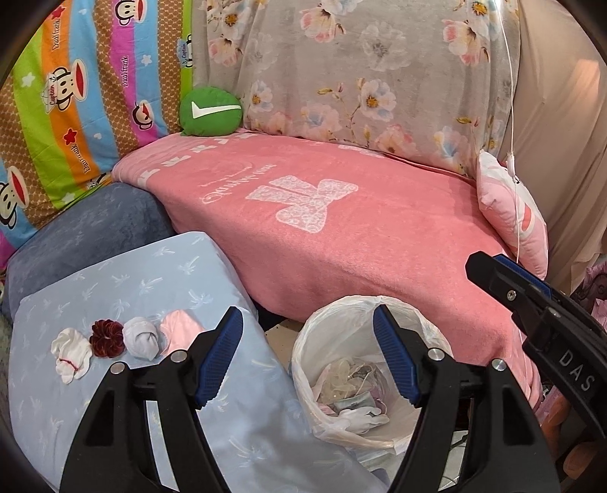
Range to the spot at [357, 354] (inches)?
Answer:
Approximately 18.0 in.
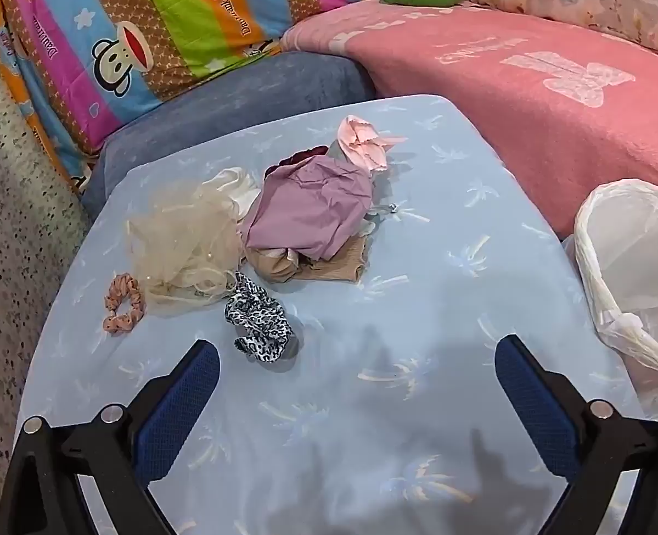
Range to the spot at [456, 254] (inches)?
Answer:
Approximately 11.5 in.
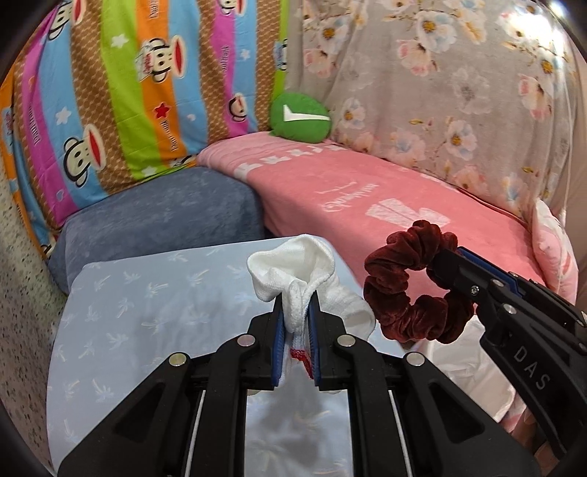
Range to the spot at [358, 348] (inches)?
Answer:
Approximately 2.8 in.
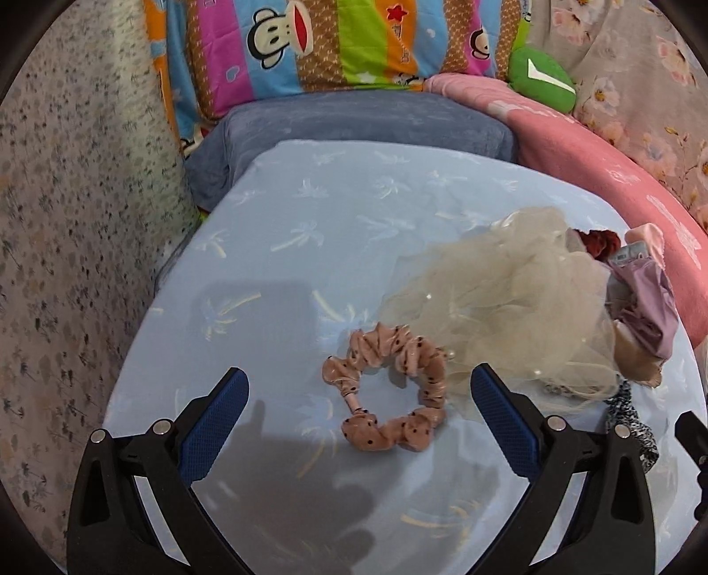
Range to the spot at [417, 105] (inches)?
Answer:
Approximately 24.6 in.
